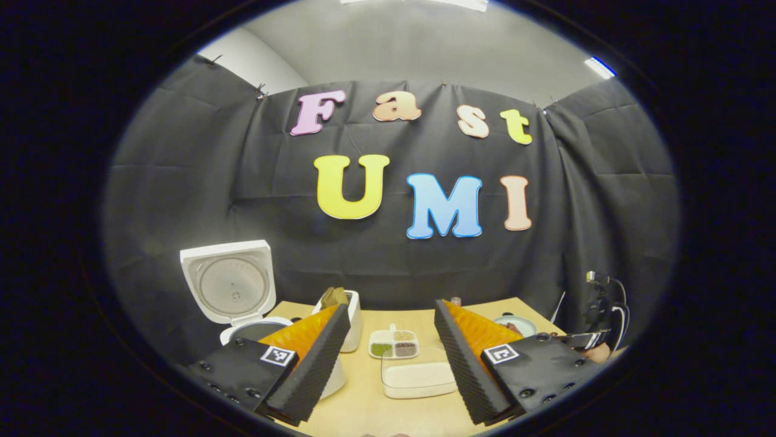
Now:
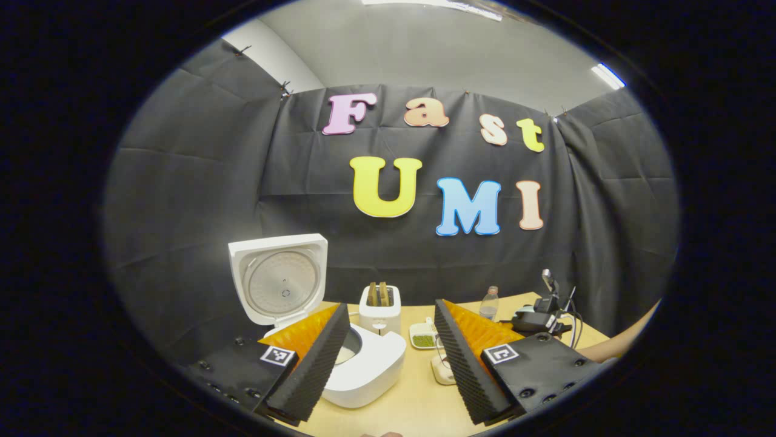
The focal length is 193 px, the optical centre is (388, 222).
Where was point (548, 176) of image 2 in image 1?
[536, 171]
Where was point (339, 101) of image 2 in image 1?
[308, 101]
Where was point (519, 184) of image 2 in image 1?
[503, 180]
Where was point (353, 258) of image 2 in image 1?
[320, 262]
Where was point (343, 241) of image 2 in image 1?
[310, 244]
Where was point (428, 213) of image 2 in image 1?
[398, 214]
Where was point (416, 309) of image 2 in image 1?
[384, 315]
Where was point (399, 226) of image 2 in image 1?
[367, 228]
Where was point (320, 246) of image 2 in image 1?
[263, 252]
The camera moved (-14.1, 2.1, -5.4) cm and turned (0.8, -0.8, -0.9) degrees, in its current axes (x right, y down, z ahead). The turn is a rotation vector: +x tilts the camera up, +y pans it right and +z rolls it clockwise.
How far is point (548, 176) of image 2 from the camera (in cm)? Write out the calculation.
Match in image 1: (536, 171)
Lens distortion: too large to triangulate
Depth ~ 86.6 cm
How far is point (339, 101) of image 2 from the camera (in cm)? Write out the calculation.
Match in image 1: (308, 101)
Lens distortion: too large to triangulate
Depth ~ 89.6 cm
